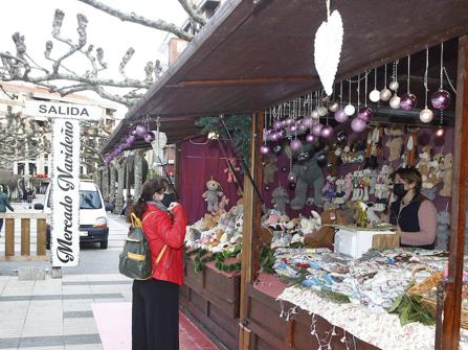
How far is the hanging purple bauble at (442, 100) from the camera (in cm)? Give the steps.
Edges: (441, 88), (441, 110)
True span: about 16.1 cm
Apparent span = 110 - 88 = 22 px
Focal length: about 510 px
Distance from the camera = focal length * true span / apparent span = 510 * 16.1 / 22 = 373.2 cm
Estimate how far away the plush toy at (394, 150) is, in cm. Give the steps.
Edges: (394, 136), (395, 161)
True span: about 36.3 cm
Apparent span = sqrt((395 - 394)^2 + (161 - 136)^2) = 25 px
Distance from the camera = focal length * true span / apparent span = 510 * 36.3 / 25 = 740.5 cm
